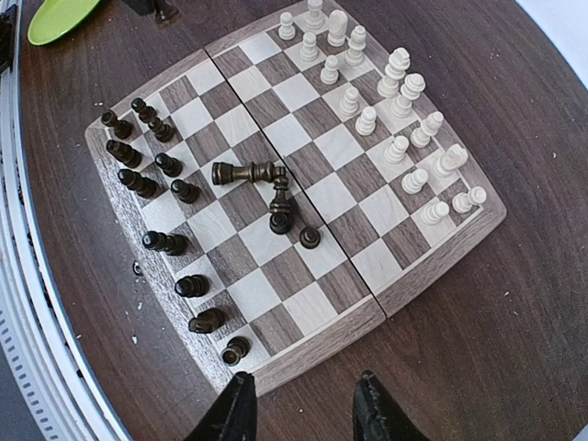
Q: What's the camera depth reading for the spot at x=382, y=152? Roughly is fine. Spell it out.
A: twenty-four centimetres
Q: Estimate the camera's range to the spot at x=84, y=32. Roughly is fine. Spell it out.
A: thirty centimetres
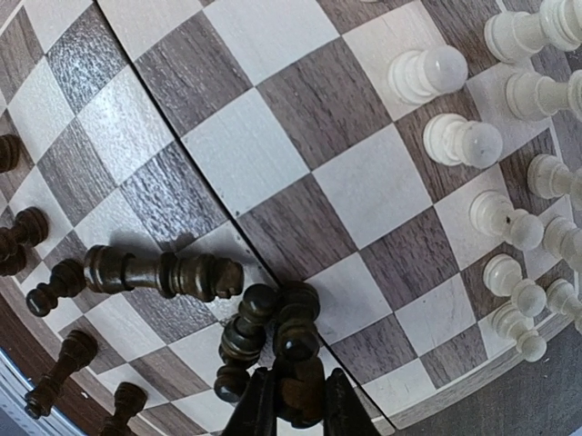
Q: What's the camera depth reading for the spot at x=490, y=404? Roughly is fine. Spell it out.
A: seventeen centimetres
Q: Estimate the camera's range to the spot at x=352, y=244. Roughly is fine. Spell it out.
A: ten centimetres
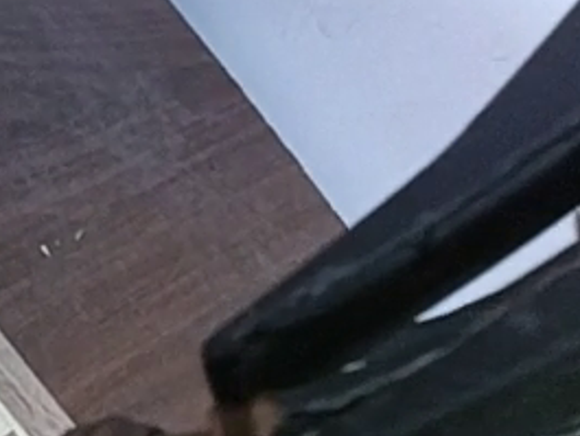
Q: What's the camera depth reading for the spot at x=71, y=187? Roughly is fine. Spell it out.
A: thirty-five centimetres
Q: Estimate the camera's range to the spot at x=388, y=16. Roughly is fine. Spell it out.
A: fifty-four centimetres
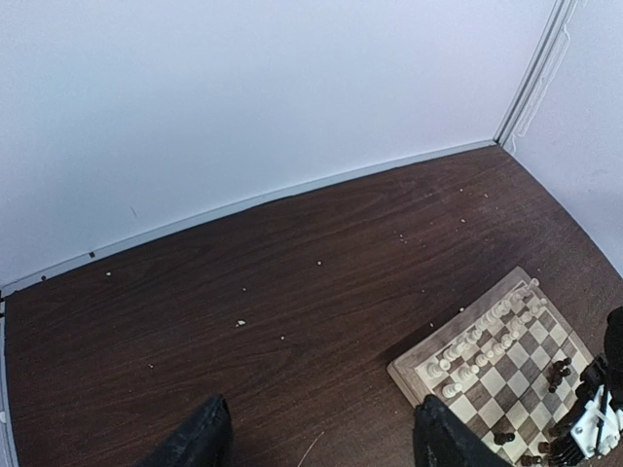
Q: What's the camera depth reading for the spot at x=161, y=284? Roughly is fine. Spell it out.
A: forty-one centimetres
Q: Estimate the camera's range to the spot at x=451, y=113. Roughly is fine. Spell it out.
A: sixty-two centimetres
